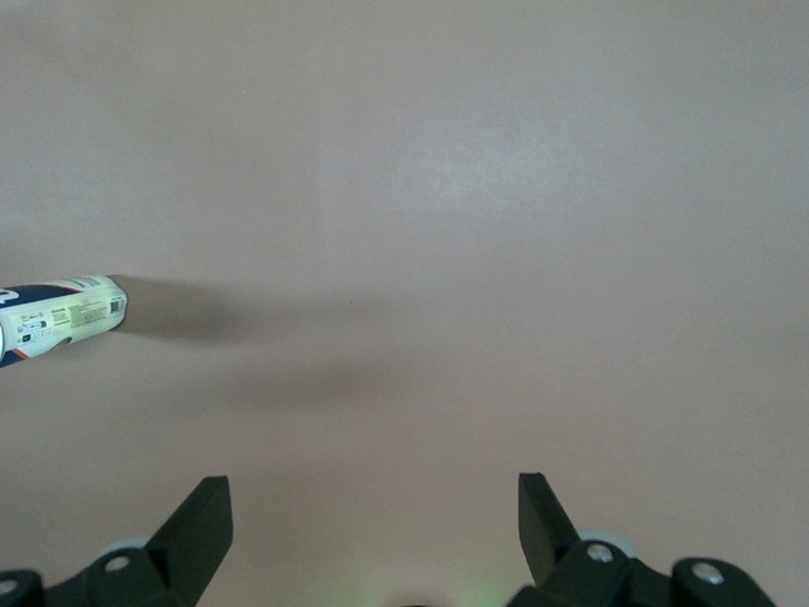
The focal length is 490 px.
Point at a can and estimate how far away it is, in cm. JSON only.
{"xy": [48, 315], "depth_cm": 48.7}
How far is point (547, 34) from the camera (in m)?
0.584
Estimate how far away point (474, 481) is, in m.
0.672
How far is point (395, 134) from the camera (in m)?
0.601
